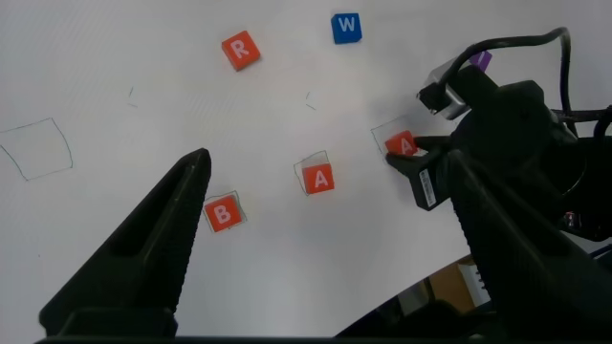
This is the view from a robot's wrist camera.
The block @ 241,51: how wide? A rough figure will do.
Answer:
0.03 m
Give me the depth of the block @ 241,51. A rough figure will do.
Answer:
0.32 m
